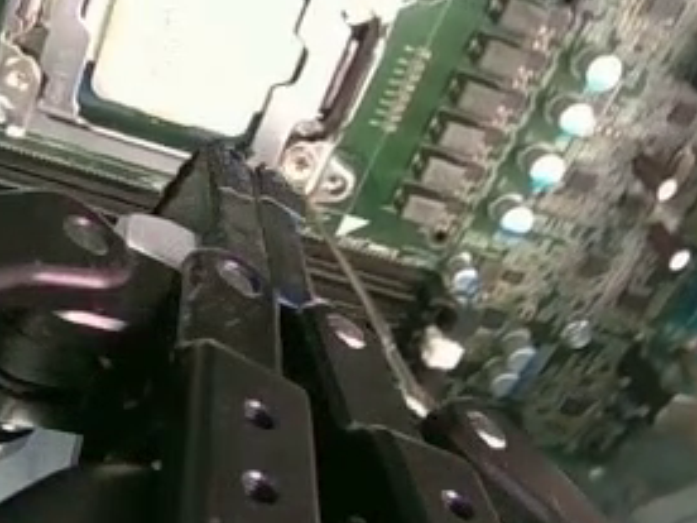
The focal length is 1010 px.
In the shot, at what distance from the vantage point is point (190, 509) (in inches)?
2.95

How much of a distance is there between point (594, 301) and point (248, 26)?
0.126 metres

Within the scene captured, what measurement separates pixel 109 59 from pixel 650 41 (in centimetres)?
12.6

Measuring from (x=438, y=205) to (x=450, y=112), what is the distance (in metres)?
0.023

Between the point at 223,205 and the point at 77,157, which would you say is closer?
the point at 223,205

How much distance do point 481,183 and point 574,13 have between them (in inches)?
1.79

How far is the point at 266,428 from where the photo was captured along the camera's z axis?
9.0 cm

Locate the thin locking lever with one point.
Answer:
(390, 352)

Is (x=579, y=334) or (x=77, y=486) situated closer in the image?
(x=77, y=486)

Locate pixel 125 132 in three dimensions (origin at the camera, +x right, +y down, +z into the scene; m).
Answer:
(-0.053, -0.031, 0.233)

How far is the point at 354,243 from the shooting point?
265 mm

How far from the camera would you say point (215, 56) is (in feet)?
0.735

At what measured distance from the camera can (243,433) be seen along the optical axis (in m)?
0.087

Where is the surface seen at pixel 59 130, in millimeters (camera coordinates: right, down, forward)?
(-69, -31, 232)

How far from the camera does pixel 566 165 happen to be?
10.35 inches

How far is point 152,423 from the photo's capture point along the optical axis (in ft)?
0.310

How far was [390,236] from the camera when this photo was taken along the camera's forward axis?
0.872ft

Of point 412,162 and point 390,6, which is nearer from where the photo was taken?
point 390,6
